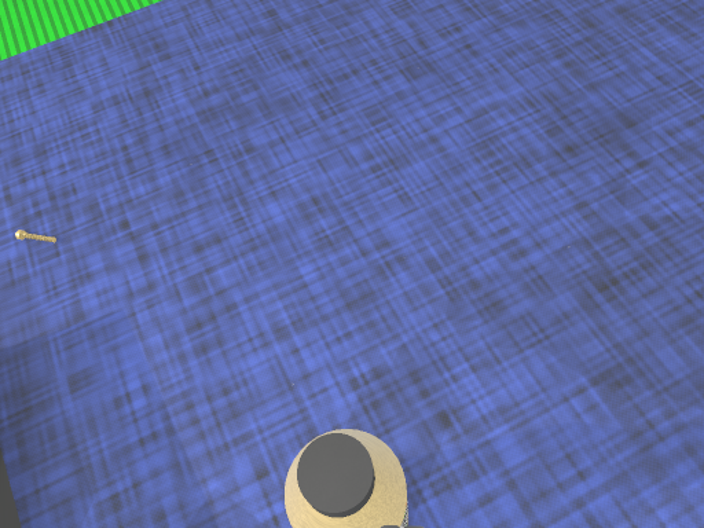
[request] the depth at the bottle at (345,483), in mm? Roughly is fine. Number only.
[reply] 229
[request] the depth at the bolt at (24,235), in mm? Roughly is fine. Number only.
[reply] 465
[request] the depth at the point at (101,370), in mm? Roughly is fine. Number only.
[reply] 406
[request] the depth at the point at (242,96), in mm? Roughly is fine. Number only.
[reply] 531
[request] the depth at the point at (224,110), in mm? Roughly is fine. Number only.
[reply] 524
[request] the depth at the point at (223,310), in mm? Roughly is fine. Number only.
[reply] 422
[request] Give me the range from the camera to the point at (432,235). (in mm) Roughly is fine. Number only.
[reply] 438
